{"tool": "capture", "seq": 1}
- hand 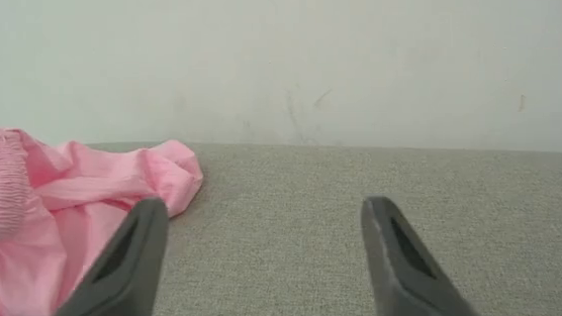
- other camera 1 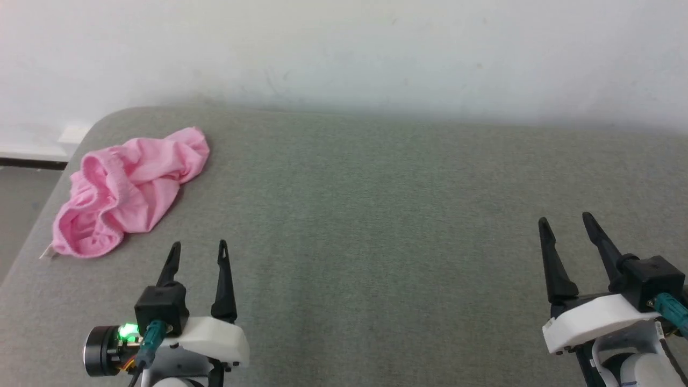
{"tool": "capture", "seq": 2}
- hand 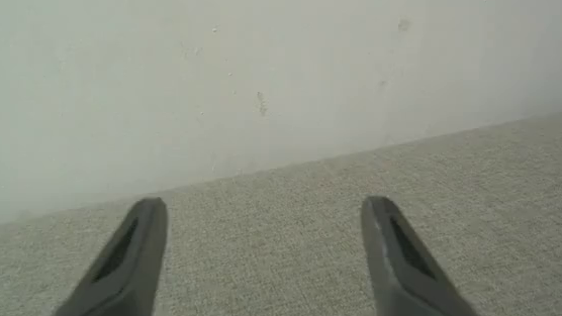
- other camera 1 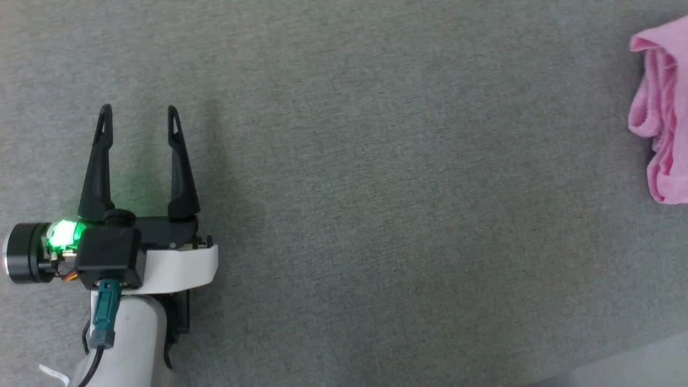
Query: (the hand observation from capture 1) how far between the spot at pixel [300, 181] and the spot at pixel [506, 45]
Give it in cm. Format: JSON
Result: {"result_cm": 29.9}
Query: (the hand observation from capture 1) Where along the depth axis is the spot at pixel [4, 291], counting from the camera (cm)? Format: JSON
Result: {"result_cm": 29.8}
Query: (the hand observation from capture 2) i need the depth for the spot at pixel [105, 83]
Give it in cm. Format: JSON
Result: {"result_cm": 37.7}
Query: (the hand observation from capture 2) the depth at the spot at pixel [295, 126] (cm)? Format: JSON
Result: {"result_cm": 43.9}
